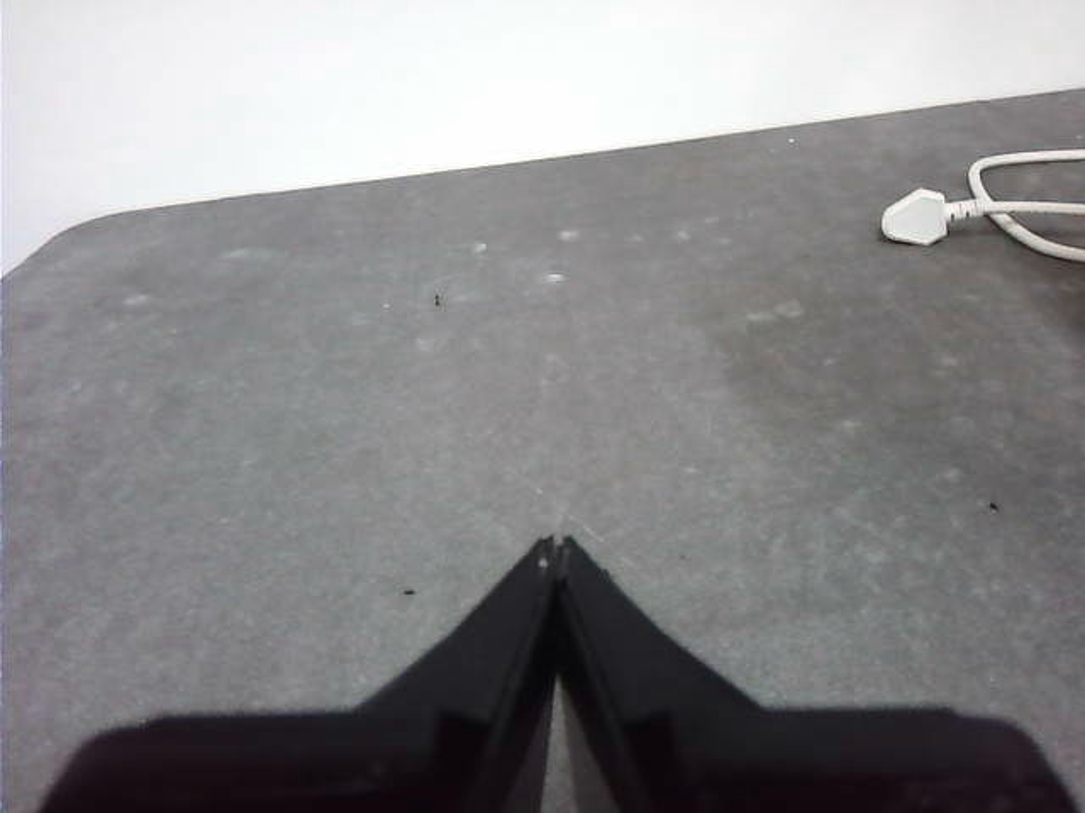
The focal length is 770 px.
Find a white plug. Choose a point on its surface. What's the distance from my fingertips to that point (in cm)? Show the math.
Where the fingertips would meet: at (561, 592), depth ≈ 12.3 cm
White plug: at (918, 219), depth ≈ 48.1 cm
Ahead = object depth − fingertip depth = 48.1 − 12.3 = 35.8 cm
Right of the fingertips ≈ 22.4 cm
Down from the fingertips ≈ -14.7 cm
Distance = √(ahead² + right² + down²) = √(35.8² + 22.4² + (-14.7)²) = 44.7 cm
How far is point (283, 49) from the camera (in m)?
0.64
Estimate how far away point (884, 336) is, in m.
0.40
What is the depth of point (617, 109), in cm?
70.3
